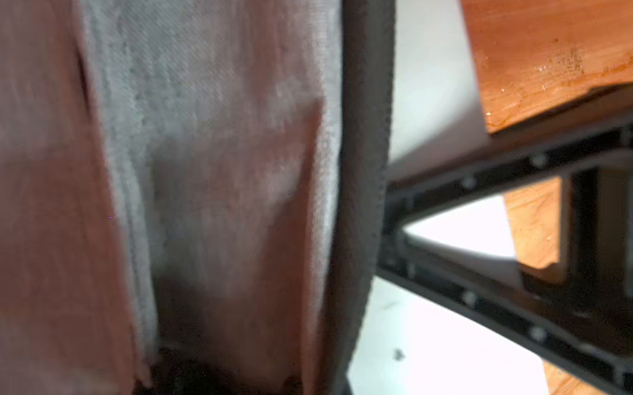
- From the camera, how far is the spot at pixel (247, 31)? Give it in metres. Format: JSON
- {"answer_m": 0.083}
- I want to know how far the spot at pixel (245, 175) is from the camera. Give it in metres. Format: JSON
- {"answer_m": 0.089}
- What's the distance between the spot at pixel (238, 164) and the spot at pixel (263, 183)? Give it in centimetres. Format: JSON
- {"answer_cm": 0.7}
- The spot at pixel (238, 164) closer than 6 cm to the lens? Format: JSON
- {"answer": false}
